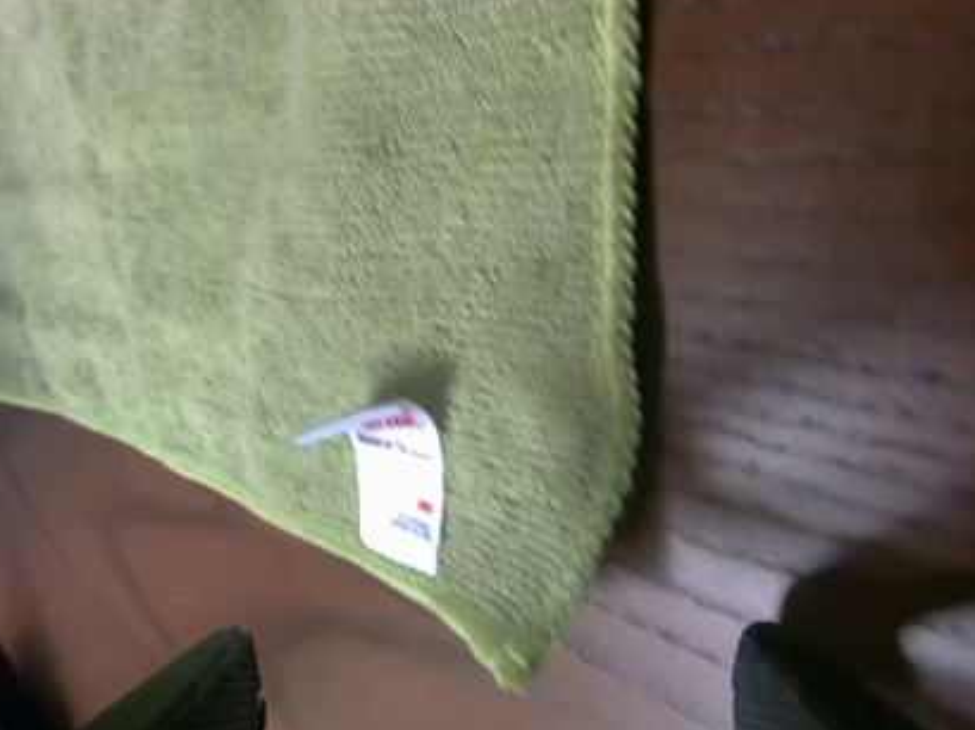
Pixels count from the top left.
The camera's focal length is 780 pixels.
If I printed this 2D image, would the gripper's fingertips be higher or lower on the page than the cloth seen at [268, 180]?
lower
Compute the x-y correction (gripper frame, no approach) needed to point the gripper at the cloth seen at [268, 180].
left 4.1 cm, up 4.9 cm
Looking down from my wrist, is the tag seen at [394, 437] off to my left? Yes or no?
yes
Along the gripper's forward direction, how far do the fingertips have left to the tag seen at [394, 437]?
about 4.7 cm
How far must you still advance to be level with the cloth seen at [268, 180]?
about 7.4 cm
